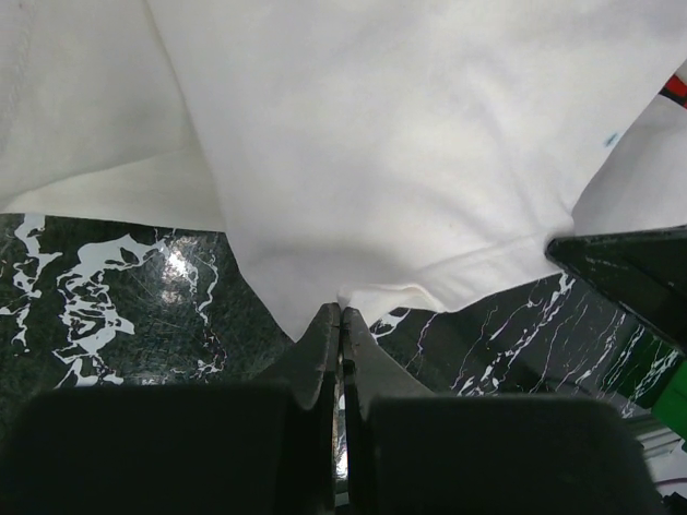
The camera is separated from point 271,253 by 7 in.
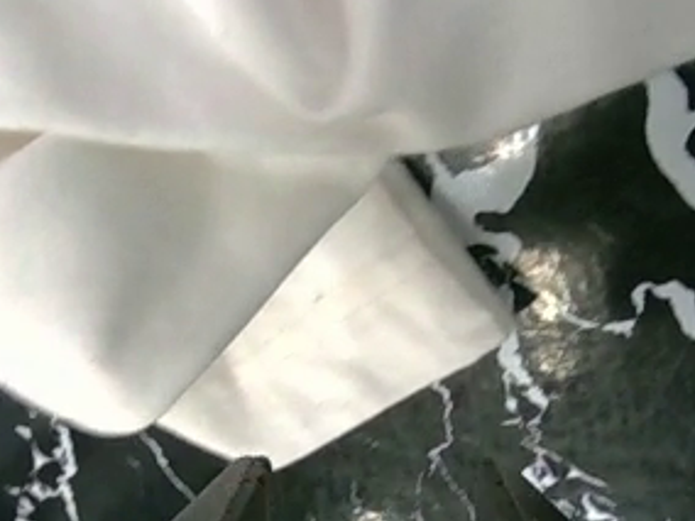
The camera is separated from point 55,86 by 5 in.
